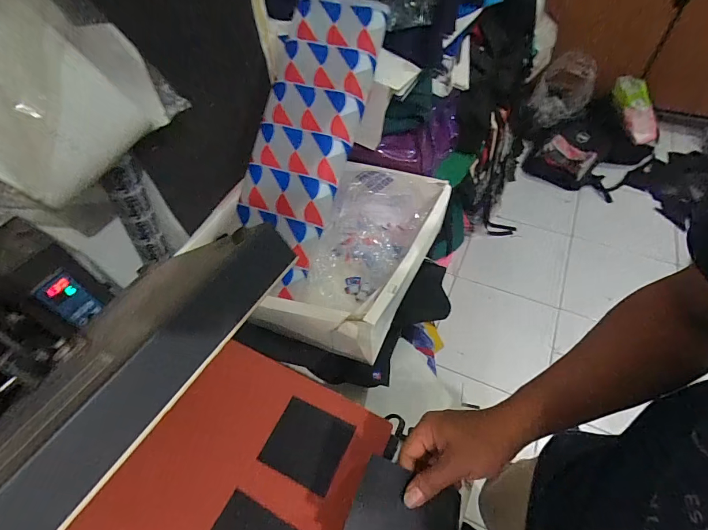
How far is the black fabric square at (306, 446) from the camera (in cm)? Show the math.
Endpoints: (325, 410), (290, 479)
Real span: about 10.0 cm
Span in the image = sqrt((325 - 290)^2 + (479 - 410)^2) = 77 px
Focal length: about 370 px
Depth = focal length * real span / span in the image = 370 * 10.0 / 77 = 48.1 cm
